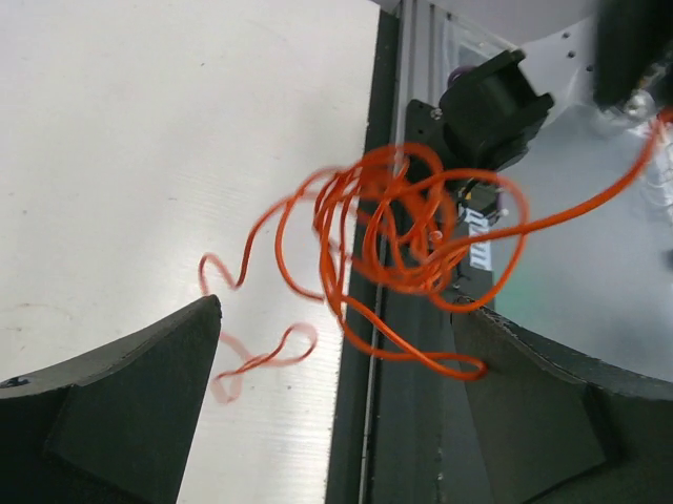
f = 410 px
<question>please estimate depth for the point at <267, 38>
(in metres)</question>
<answer>~0.453 meters</answer>
<question>does the camera sit more than 0.1 meters from the point at <1, 354>
Answer yes or no.</question>
<answer>Yes</answer>
<question>Give me the depth of the point at <585, 201>. (in metres)</question>
<answer>~0.583 meters</answer>
<question>How far from the camera would you say the point at <401, 101> is (metres)?</question>
<answer>~0.500 meters</answer>
<question>Can you tell how far the point at <493, 377> is from the camera (metres)?</question>
<answer>~0.109 meters</answer>
